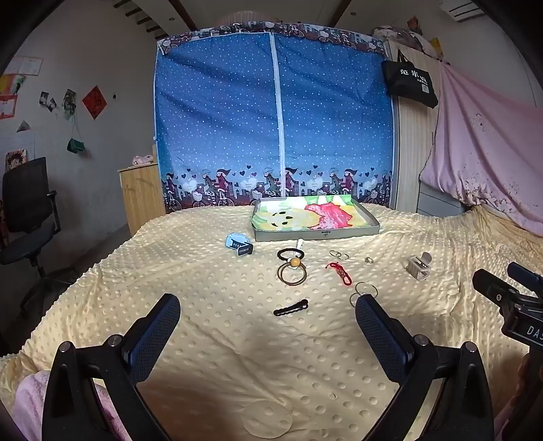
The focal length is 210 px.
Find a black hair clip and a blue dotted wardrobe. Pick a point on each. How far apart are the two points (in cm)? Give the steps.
Black hair clip: at (291, 308), depth ~ 31.3 cm
Blue dotted wardrobe: at (271, 118), depth ~ 104.4 cm
Difference across the image ~ 77.4 cm
Depth difference = 104.4 - 31.3 = 73.1 cm
Distance = sqrt(difference across the image**2 + depth difference**2) = sqrt(77.4**2 + 73.1**2) = 106.5 cm
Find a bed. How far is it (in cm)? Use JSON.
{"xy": [210, 339], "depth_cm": 25.0}
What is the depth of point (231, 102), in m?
1.011
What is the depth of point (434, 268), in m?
0.374
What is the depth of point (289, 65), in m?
0.906
